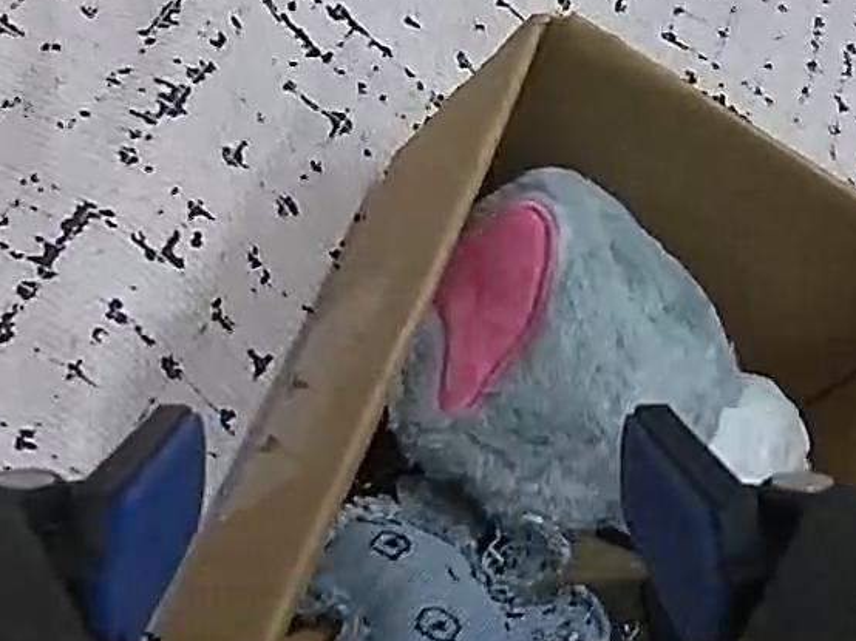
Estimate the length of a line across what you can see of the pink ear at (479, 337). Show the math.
Physical size ≈ 5.1 cm
Edge pixels: (462, 412), (511, 205)
Apparent size = √((511 - 462)² + (412 - 205)²) = 213 px
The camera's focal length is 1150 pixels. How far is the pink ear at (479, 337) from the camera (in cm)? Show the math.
Distance = focal length × physical size / apparent size = 1150 × 5.1 / 213 = 27.5 cm
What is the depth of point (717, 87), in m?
0.44
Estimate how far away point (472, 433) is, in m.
0.25
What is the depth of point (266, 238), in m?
0.31
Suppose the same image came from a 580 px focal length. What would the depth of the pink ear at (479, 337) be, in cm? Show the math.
Distance = focal length × physical size / apparent size = 580 × 5.1 / 213 = 13.9 cm
